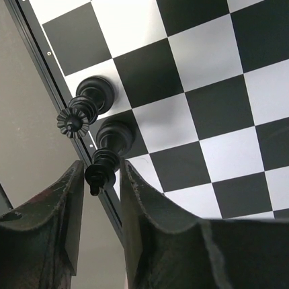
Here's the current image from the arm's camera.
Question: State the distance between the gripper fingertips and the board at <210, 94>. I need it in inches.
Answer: 3.2 inches

